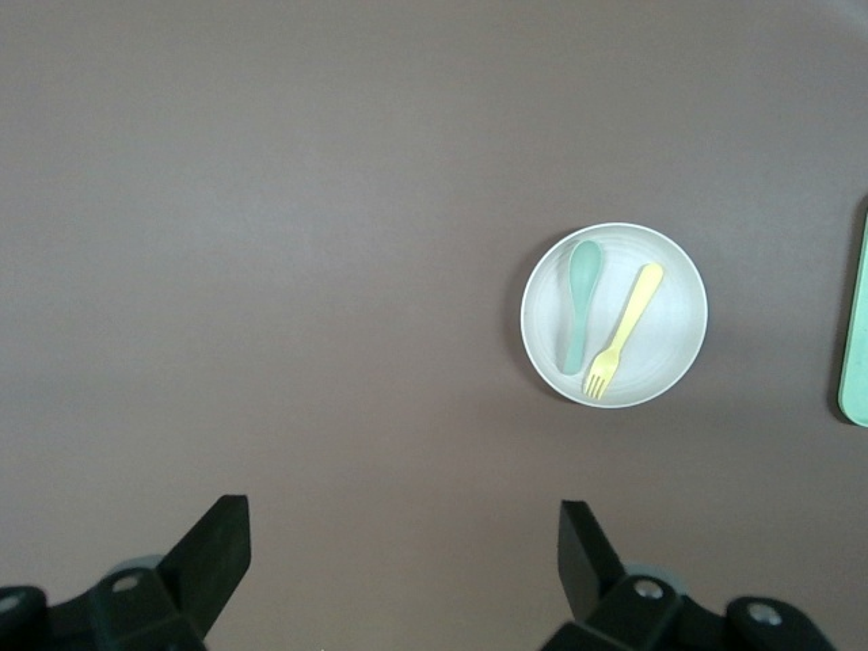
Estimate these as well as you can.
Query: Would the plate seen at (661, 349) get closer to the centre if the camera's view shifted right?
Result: Yes.
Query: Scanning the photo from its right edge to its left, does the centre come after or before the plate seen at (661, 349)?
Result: After.
